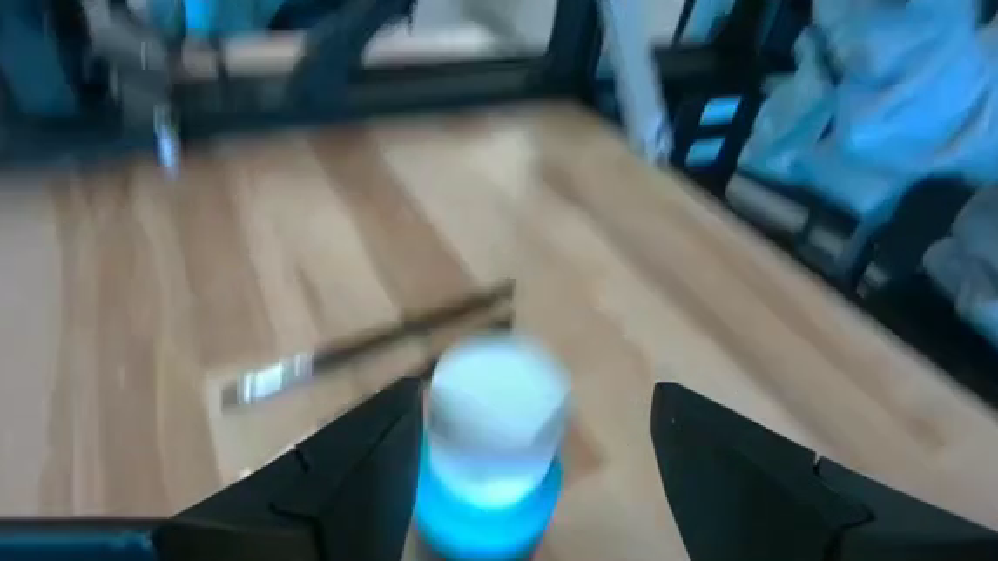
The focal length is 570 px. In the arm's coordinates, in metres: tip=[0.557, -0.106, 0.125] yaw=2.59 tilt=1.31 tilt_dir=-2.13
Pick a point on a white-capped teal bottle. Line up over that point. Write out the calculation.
White-capped teal bottle: pixel (493, 539)
Going straight down, the gripper lands at: (535, 471)
Gap right in the picture ≈ -0.009 m
Gap up in the picture ≈ -0.012 m
Picture right, in the arm's axes = (cos(yaw), sin(yaw)) = (cos(2.59), sin(2.59)) = (-0.852, 0.524)
Picture up, in the arm's axes = (-sin(yaw), cos(yaw)) = (-0.524, -0.852)
Move = gap right × picture right + gap up × picture up = -0.009 × (-0.852, 0.524) + (-0.012) × (-0.524, -0.852) = (0.014, 0.006) m
Goal = tip + move = (0.557, -0.106) + (0.014, 0.006) = (0.571, -0.100) m
Distance to move = √(0.014² + 0.006²) = 0.015 m
Already lined up (within 0.02 m)? 0.015 < 0.02, so yes
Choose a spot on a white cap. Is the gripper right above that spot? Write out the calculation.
White cap: pixel (497, 417)
Going straight down, the gripper lands at: (535, 471)
Gap right in the picture ≈ -0.009 m
Gap up in the picture ≈ -0.012 m, ignoring height (the point only appears above the landing spot because of the viewpoint)
Picture right, in the arm's axes = (cos(yaw), sin(yaw)) = (cos(2.59), sin(2.59)) = (-0.852, 0.524)
Picture up, in the arm's axes = (-sin(yaw), cos(yaw)) = (-0.524, -0.852)
Move = gap right × picture right + gap up × picture up = -0.009 × (-0.852, 0.524) + (-0.012) × (-0.524, -0.852) = (0.014, 0.006) m
Goal = tip + move = (0.557, -0.106) + (0.014, 0.006) = (0.571, -0.100) m
Distance to move = √(0.014² + 0.006²) = 0.015 m
Lined up (within 0.02 m)? 0.015 < 0.02, so yes
